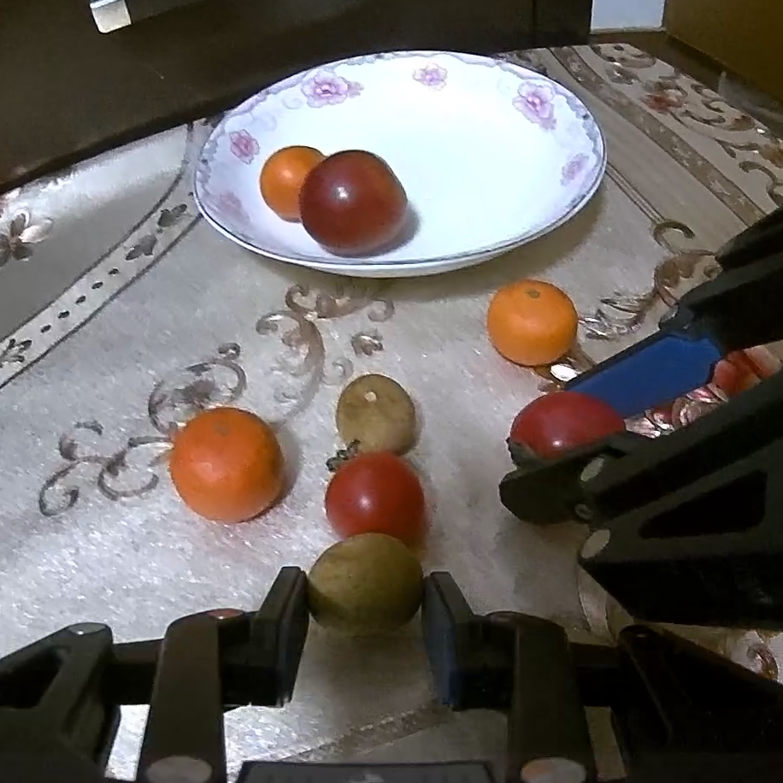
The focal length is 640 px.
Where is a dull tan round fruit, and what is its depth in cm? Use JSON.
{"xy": [366, 582], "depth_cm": 13.9}
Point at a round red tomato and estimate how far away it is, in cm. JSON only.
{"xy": [375, 493], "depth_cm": 17.0}
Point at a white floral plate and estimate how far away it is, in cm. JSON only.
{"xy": [494, 150], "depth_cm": 27.7}
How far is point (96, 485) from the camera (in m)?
0.20
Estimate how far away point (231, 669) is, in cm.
9.9
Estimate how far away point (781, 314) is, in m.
0.12
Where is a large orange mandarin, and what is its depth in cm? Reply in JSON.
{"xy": [223, 458], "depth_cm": 17.7}
